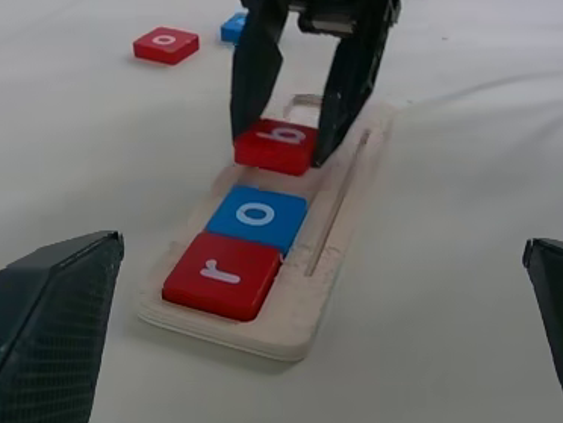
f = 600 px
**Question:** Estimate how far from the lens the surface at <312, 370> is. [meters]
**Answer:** Somewhere near 0.173 meters.

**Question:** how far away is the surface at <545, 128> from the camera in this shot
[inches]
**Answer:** Roughly 11.5 inches.

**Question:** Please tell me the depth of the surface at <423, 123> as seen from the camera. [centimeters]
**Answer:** 28.3 centimeters or so.

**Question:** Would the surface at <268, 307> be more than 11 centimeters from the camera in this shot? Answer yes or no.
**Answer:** Yes

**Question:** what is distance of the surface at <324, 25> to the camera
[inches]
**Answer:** 9.9 inches from the camera.

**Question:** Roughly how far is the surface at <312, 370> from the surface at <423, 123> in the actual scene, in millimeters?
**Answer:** Approximately 152 millimeters.

